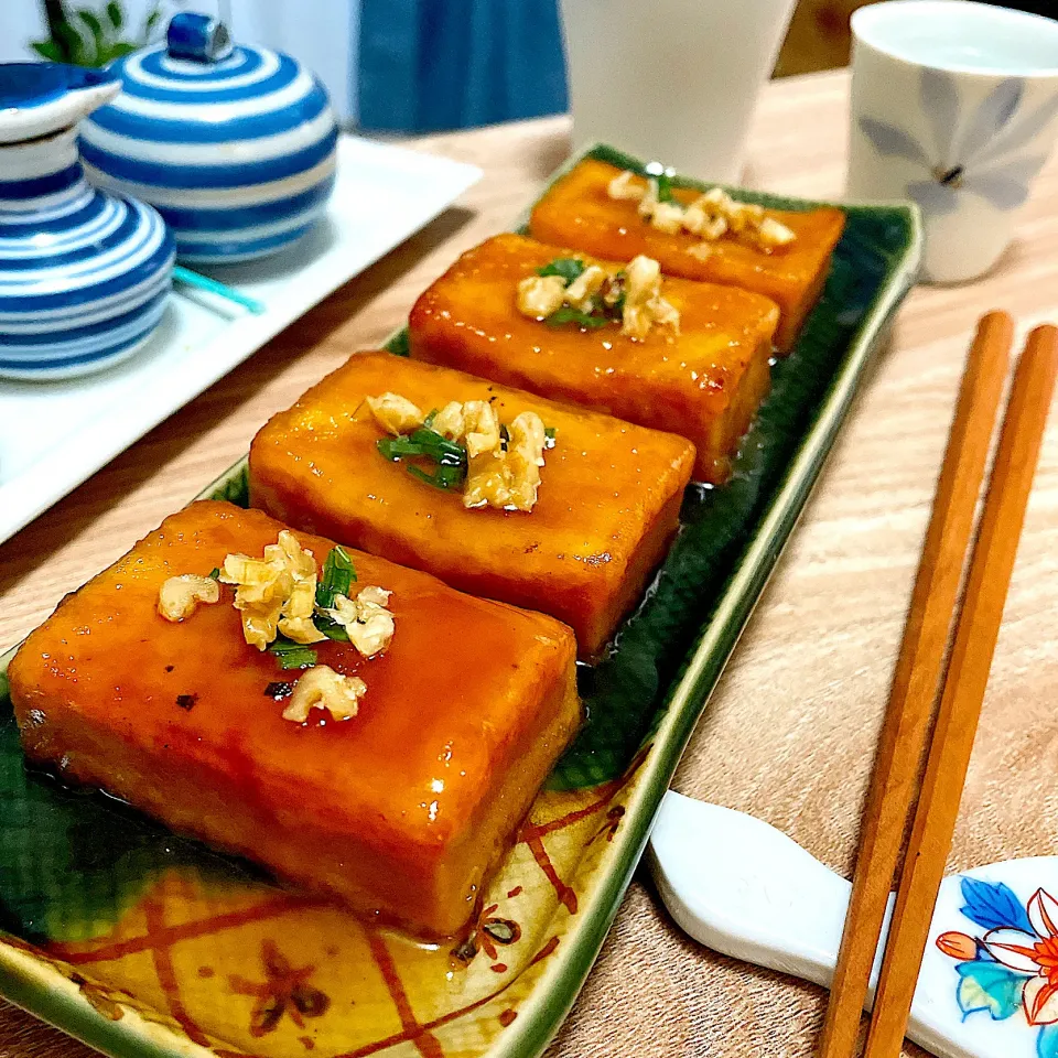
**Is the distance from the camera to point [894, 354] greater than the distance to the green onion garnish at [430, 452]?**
Yes.

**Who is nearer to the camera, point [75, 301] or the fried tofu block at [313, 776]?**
The fried tofu block at [313, 776].

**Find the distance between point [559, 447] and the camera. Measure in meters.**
0.245 m.

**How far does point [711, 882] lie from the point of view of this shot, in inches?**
8.4 in.

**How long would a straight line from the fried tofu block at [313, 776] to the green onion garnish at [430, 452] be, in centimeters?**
5.8 cm.

